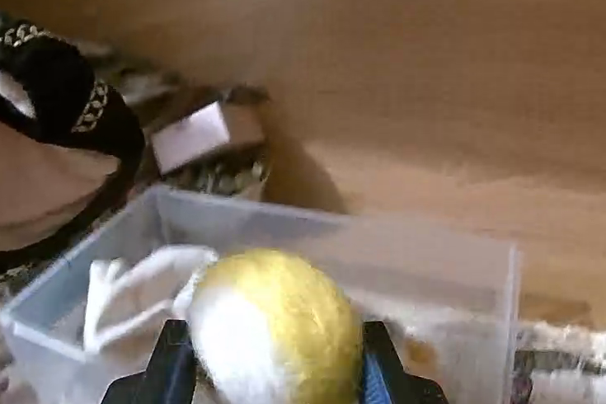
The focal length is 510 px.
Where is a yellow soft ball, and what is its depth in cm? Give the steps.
Pixel: (277, 335)
Endpoints: (208, 375), (352, 310)
Span in the image = √((352 − 208)² + (375 − 310)²) = 158 px
Actual span ≈ 3.7 cm
Distance = focal length × actual span / span in the image = 510 × 3.7 / 158 = 11.9 cm
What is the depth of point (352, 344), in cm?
11.4
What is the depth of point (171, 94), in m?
0.433
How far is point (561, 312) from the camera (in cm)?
31.7
